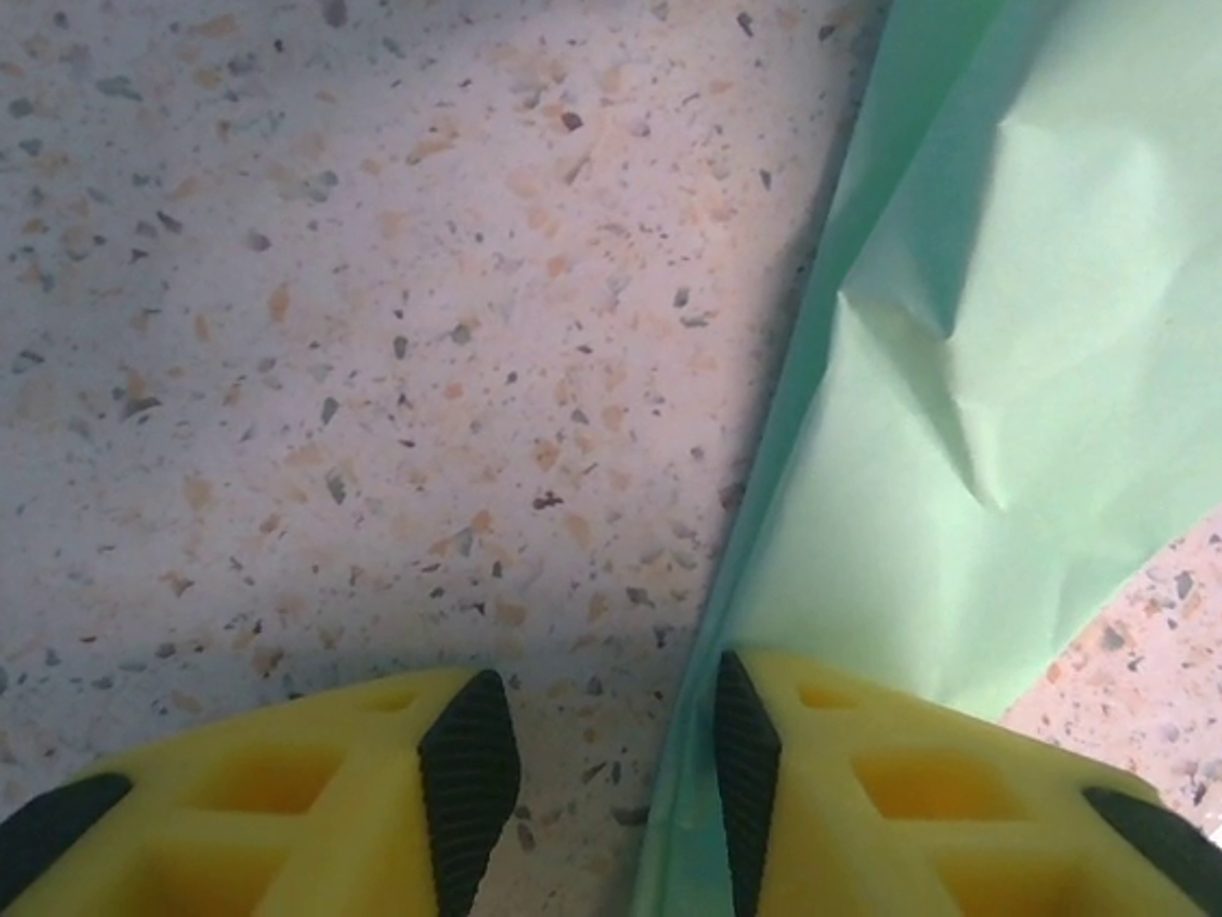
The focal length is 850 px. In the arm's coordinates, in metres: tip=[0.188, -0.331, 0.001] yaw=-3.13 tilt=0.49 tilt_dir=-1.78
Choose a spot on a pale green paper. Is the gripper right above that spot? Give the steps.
Pale green paper: at (1023, 391)
Going straight down, the gripper lands at: (589, 705)
Offset right in the image ≈ 0.039 m
Offset up in the image ≈ 0.035 m
Image right, in the arm's axes = (cos(yaw), sin(yaw)) = (cos(-3.13), sin(-3.13)) = (-1.000, -0.012)
Image up, in the arm's axes = (-sin(yaw), cos(yaw)) = (0.012, -1.000)
Move = offset right × image right + offset up × image up = 0.039 × (-1.000, -0.012) + 0.035 × (0.012, -1.000) = (-0.039, -0.035) m
Goal = tip + move = (0.188, -0.331) + (-0.039, -0.035) = (0.149, -0.366) m
Length of the move = √((-0.039)² + (-0.035)²) = 0.052 m
Lined up (within 0.02 m)? 0.052 ≥ 0.02, so no
